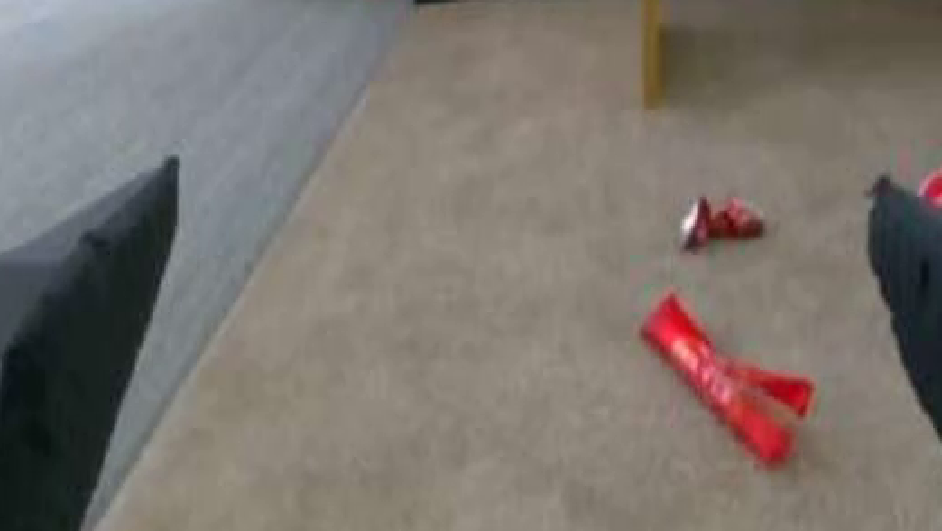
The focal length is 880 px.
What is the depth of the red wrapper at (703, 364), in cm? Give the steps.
Actual size ≈ 20.3 cm
Edge pixels: (655, 311), (786, 456)
Apparent size = √((786 - 655)² + (456 - 311)²) = 195 px
Distance from the camera = focal length × actual size / apparent size = 880 × 20.3 / 195 = 91.6 cm
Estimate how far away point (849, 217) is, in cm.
114.0
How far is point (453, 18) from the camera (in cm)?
200.3
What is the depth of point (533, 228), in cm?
121.8
